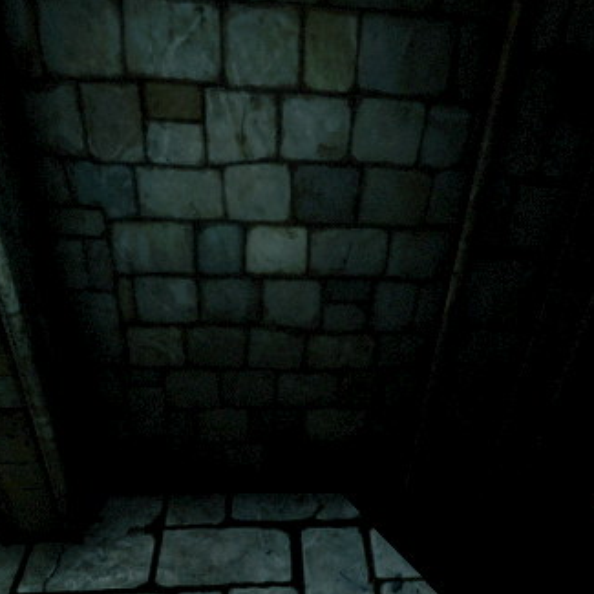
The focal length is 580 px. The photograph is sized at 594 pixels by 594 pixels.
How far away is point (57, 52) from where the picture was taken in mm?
2658

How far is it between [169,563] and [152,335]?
1534 millimetres

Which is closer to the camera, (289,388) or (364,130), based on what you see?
(364,130)

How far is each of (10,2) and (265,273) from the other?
1.64 metres

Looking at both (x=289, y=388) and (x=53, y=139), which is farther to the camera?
(x=289, y=388)

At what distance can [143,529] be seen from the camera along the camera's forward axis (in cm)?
397

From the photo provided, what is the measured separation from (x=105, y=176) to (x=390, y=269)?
156cm

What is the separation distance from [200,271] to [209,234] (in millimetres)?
223

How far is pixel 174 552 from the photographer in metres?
3.82

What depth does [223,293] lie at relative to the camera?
10.9 feet

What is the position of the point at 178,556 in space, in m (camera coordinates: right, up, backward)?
(-0.78, -1.71, -3.79)

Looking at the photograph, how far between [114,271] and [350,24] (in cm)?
172

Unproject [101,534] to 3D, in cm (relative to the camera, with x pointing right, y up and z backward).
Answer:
(-131, -160, -391)

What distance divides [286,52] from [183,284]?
132 centimetres

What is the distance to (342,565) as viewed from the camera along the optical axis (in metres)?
3.76

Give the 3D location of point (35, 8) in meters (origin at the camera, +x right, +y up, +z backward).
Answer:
(-1.08, 1.20, -2.58)

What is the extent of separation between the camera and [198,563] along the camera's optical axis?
375 cm

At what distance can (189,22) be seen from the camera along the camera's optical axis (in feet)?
8.60

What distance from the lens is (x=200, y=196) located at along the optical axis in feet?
9.92

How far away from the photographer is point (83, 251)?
316 centimetres
